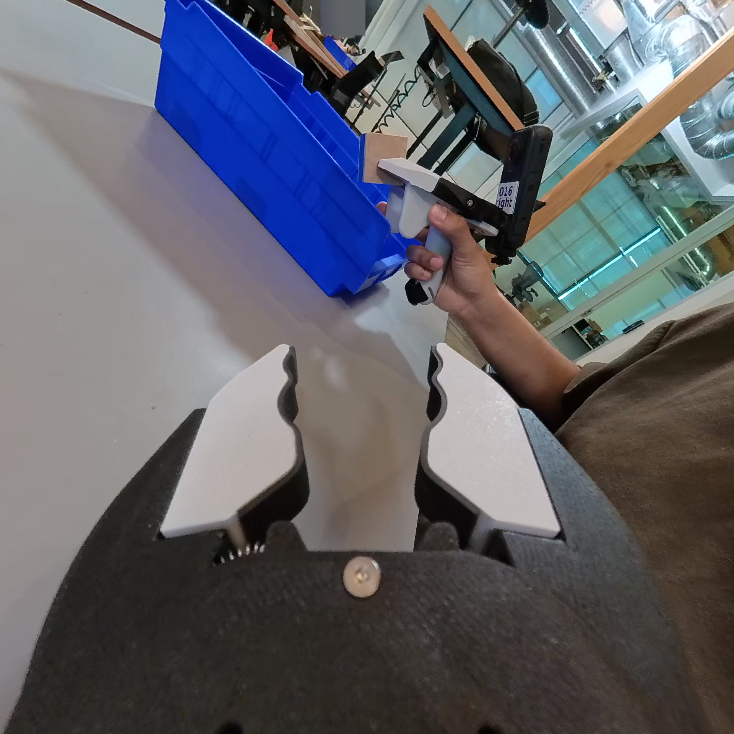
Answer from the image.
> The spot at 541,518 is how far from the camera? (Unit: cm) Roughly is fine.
6 centimeters
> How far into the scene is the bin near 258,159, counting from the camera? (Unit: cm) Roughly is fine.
30 centimeters
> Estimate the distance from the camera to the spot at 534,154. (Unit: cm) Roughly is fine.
30 centimeters
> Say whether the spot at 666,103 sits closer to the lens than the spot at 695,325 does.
no
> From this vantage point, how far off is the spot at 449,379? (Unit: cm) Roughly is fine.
10 centimeters
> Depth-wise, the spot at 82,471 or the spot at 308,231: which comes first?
the spot at 82,471
